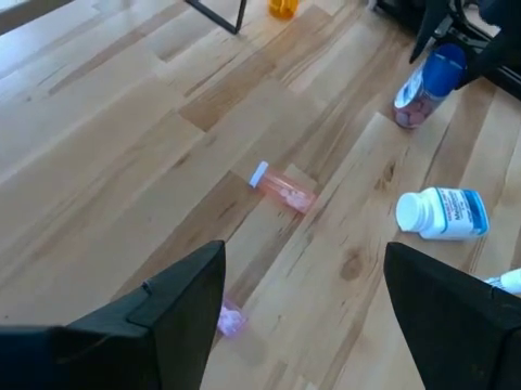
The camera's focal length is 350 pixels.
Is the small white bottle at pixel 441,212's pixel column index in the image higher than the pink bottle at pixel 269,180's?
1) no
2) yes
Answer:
2
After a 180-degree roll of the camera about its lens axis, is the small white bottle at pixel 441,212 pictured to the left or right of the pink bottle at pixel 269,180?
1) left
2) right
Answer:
1
